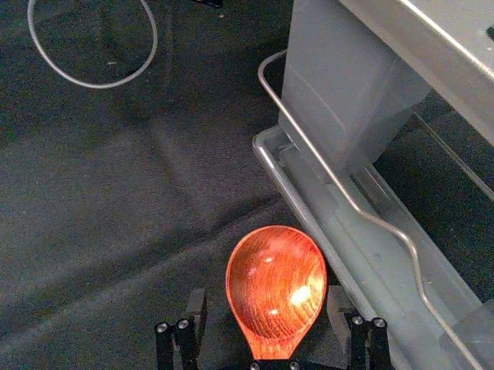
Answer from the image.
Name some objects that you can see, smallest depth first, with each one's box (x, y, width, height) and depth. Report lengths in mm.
gray plastic container: [279, 0, 152, 178], 124 mm
gray metal rack: [254, 51, 230, 319], 202 mm

